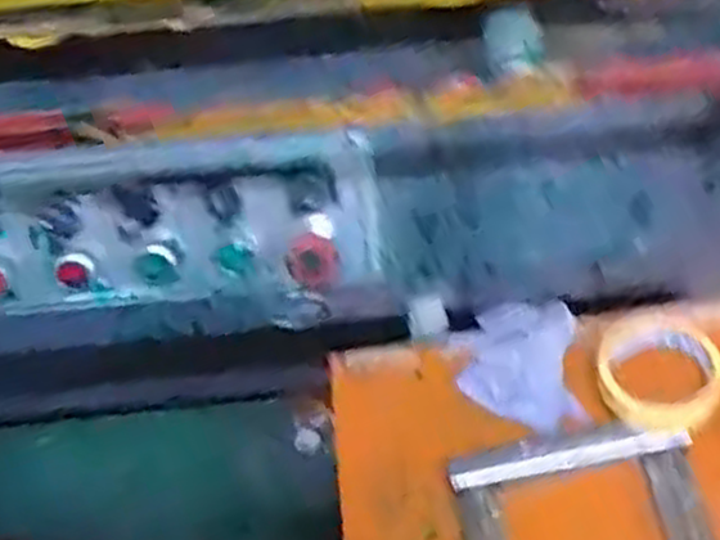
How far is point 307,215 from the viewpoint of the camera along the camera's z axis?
0.716m

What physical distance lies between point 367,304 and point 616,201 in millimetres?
211

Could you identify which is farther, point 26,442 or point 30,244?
point 26,442

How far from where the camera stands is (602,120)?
65.2 centimetres

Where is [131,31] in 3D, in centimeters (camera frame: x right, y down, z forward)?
(-12.7, -13.4, 55.3)

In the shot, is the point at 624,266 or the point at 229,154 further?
the point at 624,266

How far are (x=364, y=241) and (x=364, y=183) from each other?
0.177ft

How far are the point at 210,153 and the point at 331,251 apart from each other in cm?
11.1

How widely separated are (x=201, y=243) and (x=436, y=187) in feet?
0.583

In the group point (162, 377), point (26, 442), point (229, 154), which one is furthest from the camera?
point (26, 442)

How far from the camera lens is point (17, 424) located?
4.979 feet

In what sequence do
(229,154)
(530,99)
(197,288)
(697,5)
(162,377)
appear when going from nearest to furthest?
1. (530,99)
2. (697,5)
3. (229,154)
4. (197,288)
5. (162,377)

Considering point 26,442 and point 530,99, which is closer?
point 530,99

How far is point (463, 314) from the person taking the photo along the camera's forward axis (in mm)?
805

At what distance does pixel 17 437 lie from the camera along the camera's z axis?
58.72 inches

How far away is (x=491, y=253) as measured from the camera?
29.63 inches

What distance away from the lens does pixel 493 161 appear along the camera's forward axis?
2.271 ft

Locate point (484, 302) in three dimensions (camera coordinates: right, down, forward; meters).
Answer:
(0.102, 0.026, 0.800)

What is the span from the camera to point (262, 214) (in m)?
0.719

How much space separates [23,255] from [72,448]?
2.578 ft

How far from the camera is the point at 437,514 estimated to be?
77.7 cm

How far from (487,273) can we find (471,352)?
0.234 feet

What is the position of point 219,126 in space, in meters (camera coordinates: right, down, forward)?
(-0.078, -0.081, 0.557)
